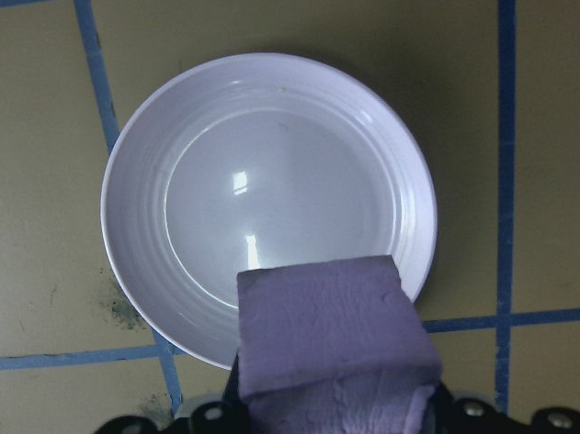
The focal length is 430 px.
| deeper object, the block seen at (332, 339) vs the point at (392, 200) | The point at (392, 200). |
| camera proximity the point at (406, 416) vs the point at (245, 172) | The point at (406, 416). |
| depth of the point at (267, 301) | 0.14 metres. |
